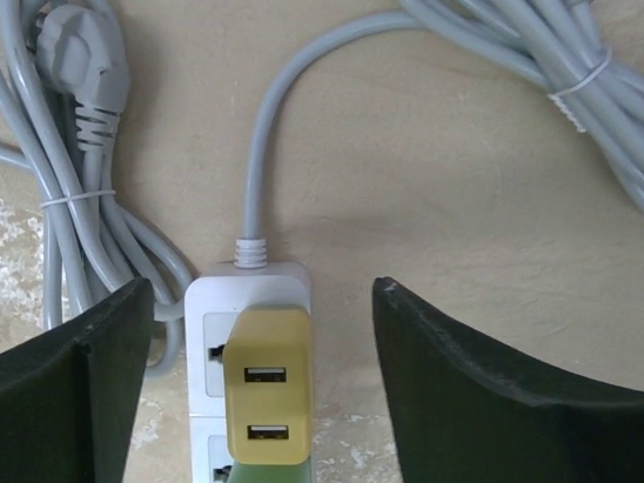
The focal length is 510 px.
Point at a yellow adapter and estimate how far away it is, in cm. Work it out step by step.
Pixel: (267, 349)
Endpoints: (266, 308), (269, 464)
Apparent size = sqrt((269 - 266)**2 + (464 - 308)**2) = 156 px
Physical size ~ 4.9 cm
Distance = focal length * physical size / apparent size = 510 * 4.9 / 156 = 16.0 cm
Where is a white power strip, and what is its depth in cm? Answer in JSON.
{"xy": [232, 288], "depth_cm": 19.5}
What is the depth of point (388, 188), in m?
0.219
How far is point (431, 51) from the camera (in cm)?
21.3
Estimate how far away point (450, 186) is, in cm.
21.7
